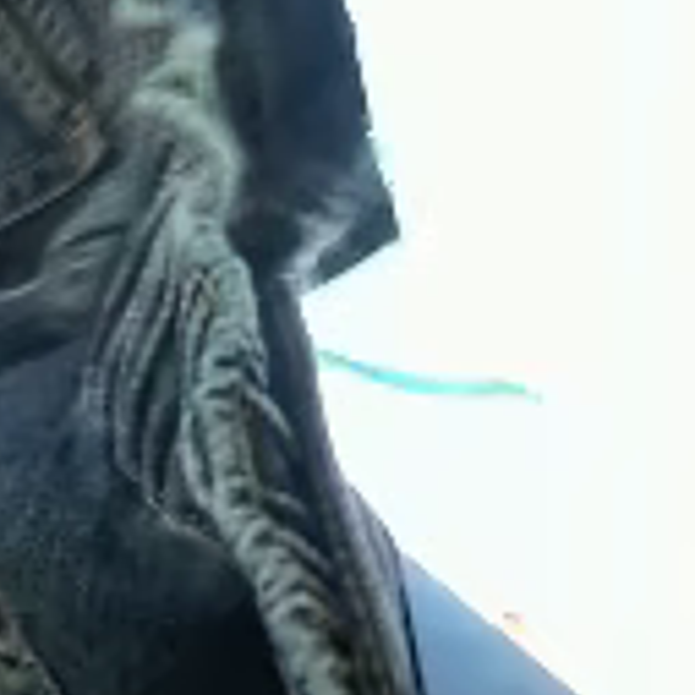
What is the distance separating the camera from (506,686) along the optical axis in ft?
0.42

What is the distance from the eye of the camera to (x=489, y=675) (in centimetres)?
13.1

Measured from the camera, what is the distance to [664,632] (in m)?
0.37

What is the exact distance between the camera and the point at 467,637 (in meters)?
0.14
